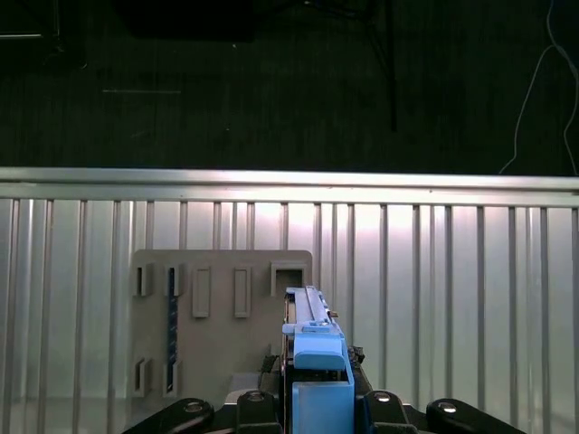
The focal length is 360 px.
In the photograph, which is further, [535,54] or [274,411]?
[535,54]

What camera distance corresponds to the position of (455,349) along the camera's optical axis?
426 millimetres

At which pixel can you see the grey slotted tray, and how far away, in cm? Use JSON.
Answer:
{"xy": [218, 316], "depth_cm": 40.8}

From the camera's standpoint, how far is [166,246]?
16.46 inches

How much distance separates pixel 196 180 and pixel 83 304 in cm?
19.5

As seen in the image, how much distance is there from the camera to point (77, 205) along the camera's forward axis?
41.8cm

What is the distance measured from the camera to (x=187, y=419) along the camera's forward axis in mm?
99

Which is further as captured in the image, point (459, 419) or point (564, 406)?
point (564, 406)

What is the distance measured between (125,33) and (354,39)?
2.623 feet

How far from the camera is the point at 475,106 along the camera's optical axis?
4.113ft

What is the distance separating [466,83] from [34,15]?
56.71 inches

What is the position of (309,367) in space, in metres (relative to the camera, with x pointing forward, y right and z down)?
(0.128, 0.008, 0.052)

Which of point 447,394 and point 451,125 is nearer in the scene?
point 447,394

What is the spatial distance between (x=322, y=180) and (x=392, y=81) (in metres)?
0.954

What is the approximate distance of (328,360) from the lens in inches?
5.03

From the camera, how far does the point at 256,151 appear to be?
1237mm

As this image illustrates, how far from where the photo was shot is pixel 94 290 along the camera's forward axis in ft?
1.361

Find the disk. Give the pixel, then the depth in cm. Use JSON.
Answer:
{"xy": [317, 347], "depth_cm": 13.2}

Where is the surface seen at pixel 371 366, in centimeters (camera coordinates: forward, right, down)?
(42.2, 9.8, 17.1)
